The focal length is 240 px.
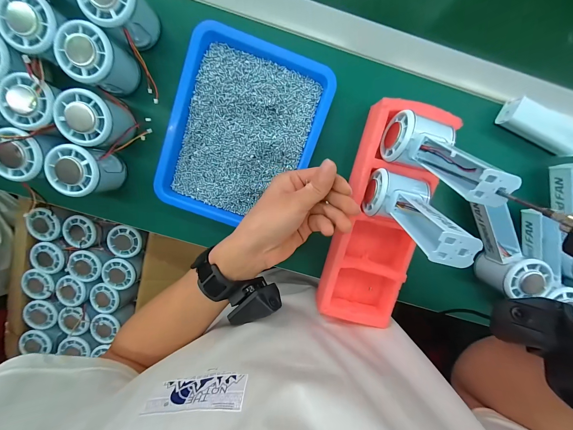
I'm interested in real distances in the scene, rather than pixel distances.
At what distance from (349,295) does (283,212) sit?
18.5cm

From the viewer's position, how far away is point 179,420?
15.6 cm

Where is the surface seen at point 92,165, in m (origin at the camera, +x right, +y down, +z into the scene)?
(-0.212, -0.054, 0.263)

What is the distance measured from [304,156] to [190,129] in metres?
0.147

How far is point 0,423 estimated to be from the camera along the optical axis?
16.9cm

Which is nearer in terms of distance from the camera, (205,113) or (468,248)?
(468,248)

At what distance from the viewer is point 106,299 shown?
439mm

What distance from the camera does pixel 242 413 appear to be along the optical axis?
0.519ft

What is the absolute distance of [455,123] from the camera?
274mm

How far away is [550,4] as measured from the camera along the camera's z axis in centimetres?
97.3

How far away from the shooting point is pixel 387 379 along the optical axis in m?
0.226

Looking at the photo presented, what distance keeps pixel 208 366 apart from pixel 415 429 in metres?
0.170

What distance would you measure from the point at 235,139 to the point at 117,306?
14.95 inches

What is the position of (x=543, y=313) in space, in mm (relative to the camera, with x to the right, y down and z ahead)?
(176, 67, 165)

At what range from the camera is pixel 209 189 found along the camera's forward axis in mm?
317

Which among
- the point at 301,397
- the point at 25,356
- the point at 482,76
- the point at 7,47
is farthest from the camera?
the point at 482,76

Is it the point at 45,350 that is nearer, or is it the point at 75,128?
the point at 75,128

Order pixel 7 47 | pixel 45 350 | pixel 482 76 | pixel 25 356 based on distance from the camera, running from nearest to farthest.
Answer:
pixel 25 356
pixel 7 47
pixel 482 76
pixel 45 350

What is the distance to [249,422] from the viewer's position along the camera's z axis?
15.3cm

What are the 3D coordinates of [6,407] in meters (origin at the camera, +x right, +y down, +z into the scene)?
(-0.208, 0.142, 0.178)

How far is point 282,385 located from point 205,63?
33.7 centimetres

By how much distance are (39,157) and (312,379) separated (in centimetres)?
35.8

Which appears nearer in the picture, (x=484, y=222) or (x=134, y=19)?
(x=134, y=19)
